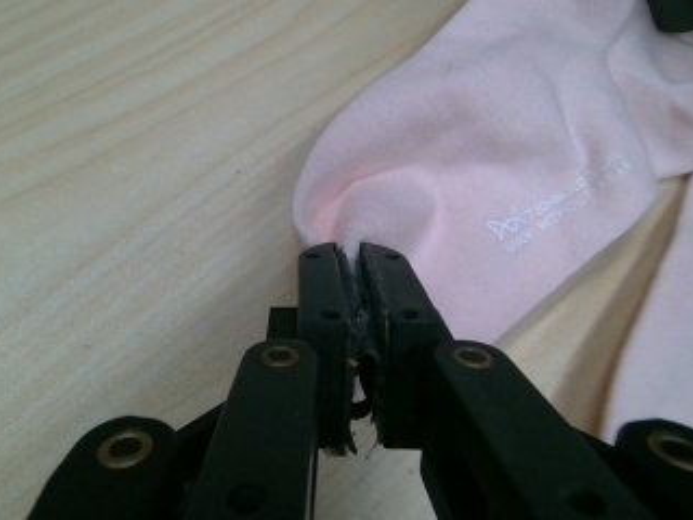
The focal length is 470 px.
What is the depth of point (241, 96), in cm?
14.4
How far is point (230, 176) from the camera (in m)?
0.134
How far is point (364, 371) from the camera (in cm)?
8.2
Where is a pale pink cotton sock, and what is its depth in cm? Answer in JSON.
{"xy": [488, 165], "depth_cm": 12.1}
